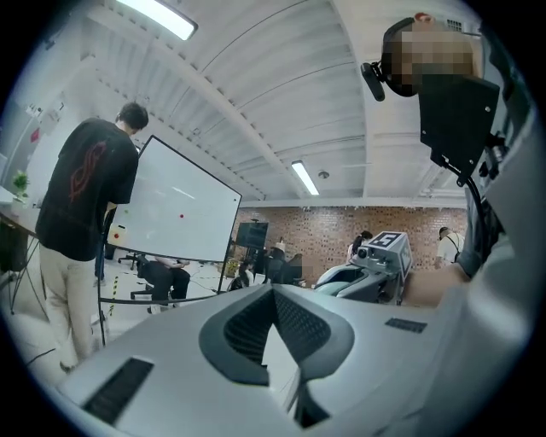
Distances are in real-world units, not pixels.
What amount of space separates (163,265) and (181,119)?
289.9 cm

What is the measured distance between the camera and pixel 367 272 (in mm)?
199

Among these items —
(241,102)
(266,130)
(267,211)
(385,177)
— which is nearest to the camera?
(241,102)

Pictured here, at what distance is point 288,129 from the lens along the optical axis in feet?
7.043

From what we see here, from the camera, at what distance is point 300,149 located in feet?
8.599

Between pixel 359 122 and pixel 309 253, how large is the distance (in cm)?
343.1

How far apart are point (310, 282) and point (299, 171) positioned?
3.035 m

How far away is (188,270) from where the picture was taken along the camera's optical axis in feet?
11.021

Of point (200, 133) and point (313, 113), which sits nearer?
point (313, 113)

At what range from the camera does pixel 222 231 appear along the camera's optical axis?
64.26 inches

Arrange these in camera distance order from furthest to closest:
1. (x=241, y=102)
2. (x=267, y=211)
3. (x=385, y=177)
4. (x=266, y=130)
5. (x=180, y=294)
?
1. (x=267, y=211)
2. (x=385, y=177)
3. (x=266, y=130)
4. (x=241, y=102)
5. (x=180, y=294)

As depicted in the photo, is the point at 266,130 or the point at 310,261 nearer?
the point at 266,130

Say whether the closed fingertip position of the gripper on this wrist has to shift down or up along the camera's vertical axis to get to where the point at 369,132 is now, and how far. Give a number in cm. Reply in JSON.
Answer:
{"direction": "up", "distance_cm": 136.4}

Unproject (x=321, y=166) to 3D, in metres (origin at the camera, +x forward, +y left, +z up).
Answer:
(2.990, -1.148, 1.236)

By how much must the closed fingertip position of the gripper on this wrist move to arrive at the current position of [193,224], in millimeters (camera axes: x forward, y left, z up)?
(1161, 904, -40)

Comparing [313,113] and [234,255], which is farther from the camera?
[234,255]

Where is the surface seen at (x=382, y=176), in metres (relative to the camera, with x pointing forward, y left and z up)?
(2.684, -2.778, 1.017)

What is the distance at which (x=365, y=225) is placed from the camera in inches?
125.61

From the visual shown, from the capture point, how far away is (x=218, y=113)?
1944 mm

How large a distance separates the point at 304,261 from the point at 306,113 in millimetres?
3650

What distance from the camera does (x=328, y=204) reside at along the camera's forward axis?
12.825 feet

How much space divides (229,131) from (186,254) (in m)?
2.508

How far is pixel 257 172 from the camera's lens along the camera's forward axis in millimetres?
3860

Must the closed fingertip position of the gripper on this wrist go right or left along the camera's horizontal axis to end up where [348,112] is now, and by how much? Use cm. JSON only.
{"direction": "right", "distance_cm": 114.5}

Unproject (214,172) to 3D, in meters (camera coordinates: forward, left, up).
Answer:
(4.150, 2.119, 1.500)

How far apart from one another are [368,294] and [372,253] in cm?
10.2

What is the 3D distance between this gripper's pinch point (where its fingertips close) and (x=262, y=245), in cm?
372.9
